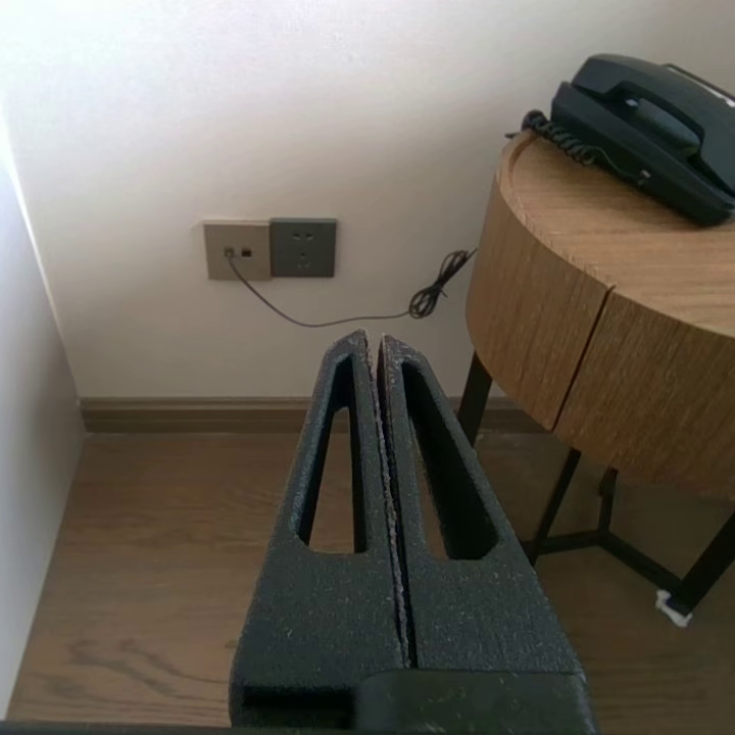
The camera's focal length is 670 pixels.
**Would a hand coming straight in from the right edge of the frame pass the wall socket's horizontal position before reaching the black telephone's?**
no

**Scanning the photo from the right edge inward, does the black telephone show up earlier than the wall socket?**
yes

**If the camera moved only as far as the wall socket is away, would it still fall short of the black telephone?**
no

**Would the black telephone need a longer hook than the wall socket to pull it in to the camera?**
no

